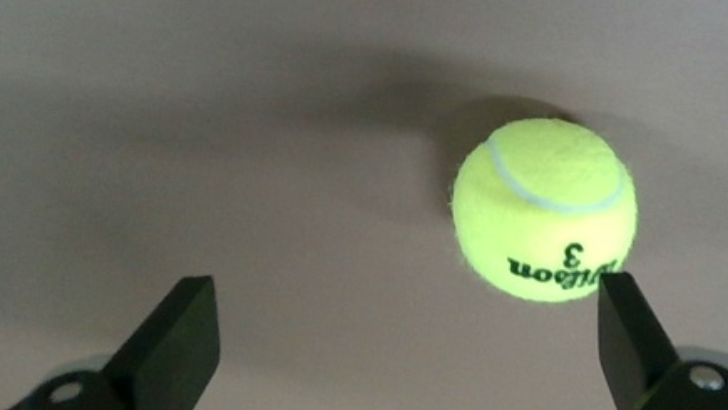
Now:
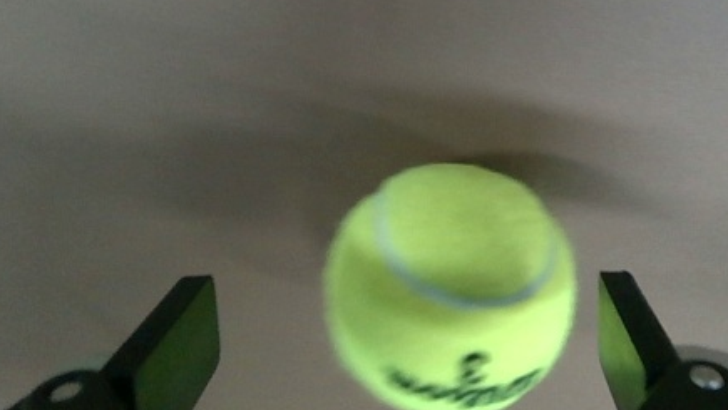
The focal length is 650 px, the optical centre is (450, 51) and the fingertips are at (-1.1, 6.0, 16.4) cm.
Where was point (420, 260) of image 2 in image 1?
[531, 179]
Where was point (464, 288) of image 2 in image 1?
[565, 198]
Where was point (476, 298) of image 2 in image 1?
[574, 205]
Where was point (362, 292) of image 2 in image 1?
[487, 206]
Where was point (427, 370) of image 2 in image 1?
[539, 259]
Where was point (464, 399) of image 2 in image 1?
[565, 280]
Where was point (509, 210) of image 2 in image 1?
[590, 146]
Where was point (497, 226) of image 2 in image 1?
[583, 157]
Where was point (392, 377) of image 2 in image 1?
[511, 268]
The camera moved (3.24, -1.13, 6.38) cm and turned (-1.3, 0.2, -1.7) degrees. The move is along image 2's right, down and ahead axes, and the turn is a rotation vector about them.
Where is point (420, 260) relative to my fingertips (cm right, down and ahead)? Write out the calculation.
In image 1: (531, 179)
Lens distortion: small
With the camera's turn undone = (531, 179) rotated by (1.3, -0.2, 1.7) degrees = (525, 166)
Disparity in x = 525 - 420 = 105 px
Pixels from centre = 525 - 450 = 75 px
Depth = (focal length · move right - pixels from centre · move ahead) / disparity = (650 · 3.24 - 75 · 6.38) / 105 = (2106 - 478.5) / 105 = 1627.5 / 105 = 15.5 cm
Right of the camera = (x - centre x) · depth / focal length = (420 - 450) · 15.5 / 650 = -0.7 cm
Down from the camera = (y - centre y) · depth / focal length = (260 - 51) · 15.5 / 650 = 5.0 cm
From the fingertips = (right, down, depth) - fingertips = (-0.7, 5.0, 15.5) - (-1.1, 6.0, 16.4) = (0.4, -1.0, -0.9) cm
Would closing now pinch that exact spot? maybe
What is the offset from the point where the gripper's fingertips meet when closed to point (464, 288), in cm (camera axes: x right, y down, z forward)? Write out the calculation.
In image 1: (565, 198)
Lens distortion: small
With the camera's turn undone = (565, 198) rotated by (1.3, -0.2, 1.7) degrees = (558, 186)
Disparity in y = 186 - 288 = -102 px
Pixels from centre = 186 - 51 = 135 px
Depth = (focal length · move down - pixels from centre · move ahead) / disparity = (650 · (-1.13) - 135 · 6.38) / (-102) = (-734.5 - 861.3) / (-102) = -1595.8 / (-102) = 15.6 cm
Right of the camera = (x - centre x) · depth / focal length = (464 - 450) · 15.6 / 650 = 0.3 cm
Down from the camera = (y - centre y) · depth / focal length = (288 - 51) · 15.6 / 650 = 5.7 cm
From the fingertips = (right, down, depth) - fingertips = (0.3, 5.7, 15.6) - (-1.1, 6.0, 16.4) = (1.4, -0.3, -0.8) cm
Would closing now pinch that exact spot? yes
